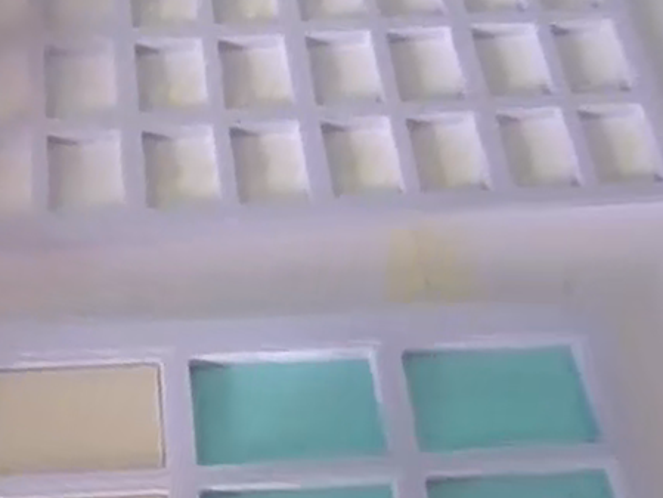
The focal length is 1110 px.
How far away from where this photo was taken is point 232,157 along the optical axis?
62.2 cm

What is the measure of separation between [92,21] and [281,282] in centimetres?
20.9

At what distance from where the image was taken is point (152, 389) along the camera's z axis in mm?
517

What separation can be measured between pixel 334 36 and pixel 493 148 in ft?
0.39

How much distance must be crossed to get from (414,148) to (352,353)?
0.15 metres

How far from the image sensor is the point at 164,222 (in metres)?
0.59

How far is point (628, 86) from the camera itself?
0.69 m

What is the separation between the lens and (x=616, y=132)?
664 millimetres

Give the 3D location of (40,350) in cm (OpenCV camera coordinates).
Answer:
(-14.1, 4.9, 52.3)

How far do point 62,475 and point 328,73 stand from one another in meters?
0.29

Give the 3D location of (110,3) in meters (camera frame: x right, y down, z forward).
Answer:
(-0.135, -0.149, 0.662)

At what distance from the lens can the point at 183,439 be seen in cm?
50.5

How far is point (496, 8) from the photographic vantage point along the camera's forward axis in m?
0.70

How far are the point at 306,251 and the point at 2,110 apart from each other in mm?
193

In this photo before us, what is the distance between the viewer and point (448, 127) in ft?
2.14

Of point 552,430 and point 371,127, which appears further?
point 371,127

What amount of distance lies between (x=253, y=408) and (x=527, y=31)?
0.31 m

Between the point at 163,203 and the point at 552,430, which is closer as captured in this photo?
the point at 552,430

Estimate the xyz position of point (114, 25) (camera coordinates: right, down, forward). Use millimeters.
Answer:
(-131, -134, 655)

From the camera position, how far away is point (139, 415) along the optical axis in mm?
510
